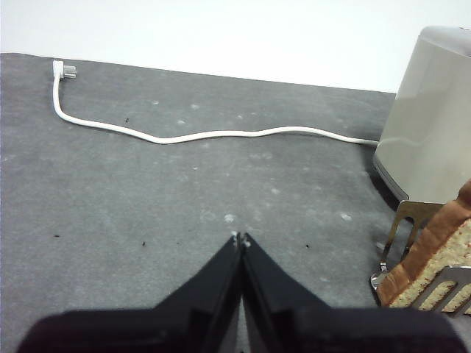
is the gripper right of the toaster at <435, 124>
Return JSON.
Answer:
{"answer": false}
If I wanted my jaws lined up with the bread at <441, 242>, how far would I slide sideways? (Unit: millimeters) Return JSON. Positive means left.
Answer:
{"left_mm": -118}
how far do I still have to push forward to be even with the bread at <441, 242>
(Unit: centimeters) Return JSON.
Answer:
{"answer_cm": 5.7}
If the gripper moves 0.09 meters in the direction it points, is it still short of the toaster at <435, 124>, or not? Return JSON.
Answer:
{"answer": true}
